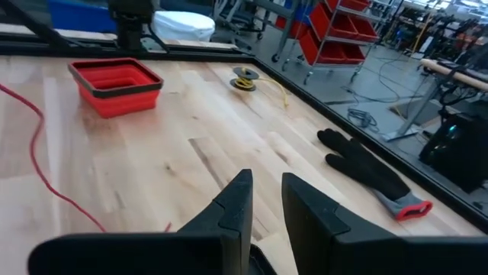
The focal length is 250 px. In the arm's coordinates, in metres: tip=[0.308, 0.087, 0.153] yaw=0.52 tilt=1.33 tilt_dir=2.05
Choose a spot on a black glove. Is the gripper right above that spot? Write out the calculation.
Black glove: pixel (358, 164)
Where the gripper would land: below the image
Offset right in the image ≈ 0.221 m
Offset up in the image ≈ 0.250 m
Image right, in the arm's axes = (cos(yaw), sin(yaw)) = (cos(0.52), sin(0.52)) = (0.868, 0.497)
Image up, in the arm's axes = (-sin(yaw), cos(yaw)) = (-0.497, 0.868)
Move = offset right * image right + offset up * image up = 0.221 * (0.868, 0.497) + 0.250 * (-0.497, 0.868) = (0.068, 0.327) m
New position = tip + move = (0.308, 0.087) + (0.068, 0.327) = (0.376, 0.414) m
Distance to move = sqrt(0.068^2 + 0.327^2) = 0.334 m
Lined up (within 0.02 m)? 0.334 >= 0.02, so no
